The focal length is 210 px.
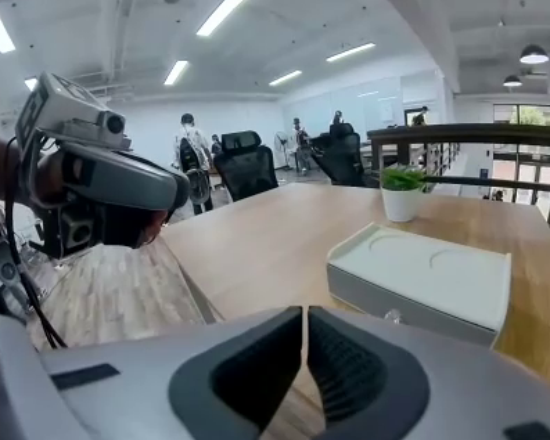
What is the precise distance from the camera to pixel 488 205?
48.7 centimetres

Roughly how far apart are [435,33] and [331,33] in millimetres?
2935

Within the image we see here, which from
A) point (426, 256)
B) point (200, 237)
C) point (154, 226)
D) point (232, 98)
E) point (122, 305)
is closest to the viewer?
point (154, 226)

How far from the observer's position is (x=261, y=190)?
1.779 metres

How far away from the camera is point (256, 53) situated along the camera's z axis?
427.2 cm

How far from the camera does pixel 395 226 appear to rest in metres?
0.524

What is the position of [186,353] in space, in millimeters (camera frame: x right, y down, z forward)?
(-29, 42, 60)

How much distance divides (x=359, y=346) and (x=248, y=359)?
0.039 m

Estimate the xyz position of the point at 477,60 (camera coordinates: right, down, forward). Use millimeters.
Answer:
(5171, -4128, 2988)

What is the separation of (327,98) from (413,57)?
2509mm

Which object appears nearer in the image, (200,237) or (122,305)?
(200,237)

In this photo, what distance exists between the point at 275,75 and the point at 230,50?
1.763 m

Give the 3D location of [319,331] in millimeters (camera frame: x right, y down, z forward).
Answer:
(20, 54, 93)

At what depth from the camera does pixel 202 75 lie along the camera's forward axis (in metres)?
4.912

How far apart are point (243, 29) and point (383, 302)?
5.059m

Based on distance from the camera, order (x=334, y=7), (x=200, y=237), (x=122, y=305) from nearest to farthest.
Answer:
1. (x=200, y=237)
2. (x=122, y=305)
3. (x=334, y=7)

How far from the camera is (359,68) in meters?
4.345

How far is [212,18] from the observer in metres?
2.062

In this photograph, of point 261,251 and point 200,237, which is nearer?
point 261,251

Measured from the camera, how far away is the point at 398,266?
266mm

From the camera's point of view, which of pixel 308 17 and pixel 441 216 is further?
pixel 308 17

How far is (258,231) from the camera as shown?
0.680m

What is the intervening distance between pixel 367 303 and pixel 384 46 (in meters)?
6.052
